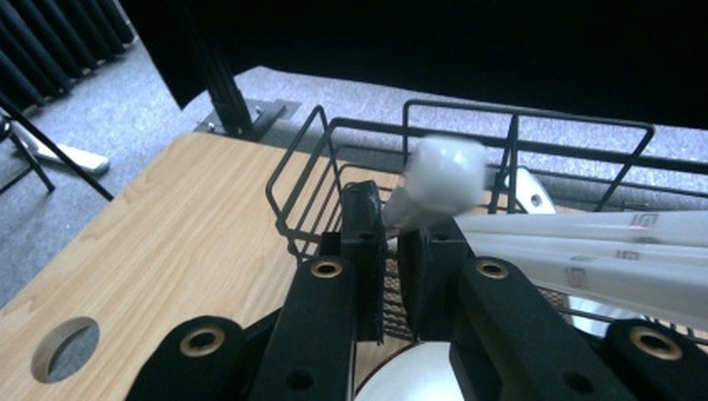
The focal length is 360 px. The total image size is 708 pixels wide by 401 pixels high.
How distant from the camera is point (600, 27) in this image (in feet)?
2.856

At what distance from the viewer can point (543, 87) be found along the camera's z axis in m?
1.033

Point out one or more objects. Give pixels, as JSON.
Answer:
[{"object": "basket", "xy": [351, 142]}, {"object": "white spoon", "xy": [438, 179]}]

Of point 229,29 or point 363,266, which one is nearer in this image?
point 363,266

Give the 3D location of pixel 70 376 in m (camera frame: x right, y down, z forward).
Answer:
(-0.207, 0.128, 0.264)

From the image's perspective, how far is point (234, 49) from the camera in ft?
4.283

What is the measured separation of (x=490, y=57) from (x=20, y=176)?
5.036ft

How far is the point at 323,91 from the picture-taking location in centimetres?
155.6

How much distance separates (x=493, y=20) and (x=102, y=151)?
1.501 metres

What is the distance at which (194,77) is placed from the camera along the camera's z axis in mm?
1306

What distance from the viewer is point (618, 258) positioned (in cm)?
8.5

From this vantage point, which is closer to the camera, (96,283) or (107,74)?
(96,283)

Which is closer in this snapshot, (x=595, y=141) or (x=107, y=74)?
(x=595, y=141)

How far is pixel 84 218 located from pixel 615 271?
4.951ft

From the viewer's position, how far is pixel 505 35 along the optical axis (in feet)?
3.165

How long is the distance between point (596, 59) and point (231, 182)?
995 mm

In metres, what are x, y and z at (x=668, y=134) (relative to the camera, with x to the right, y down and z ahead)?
(1.047, -0.222, 1.197)

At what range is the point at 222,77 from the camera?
4.252 feet
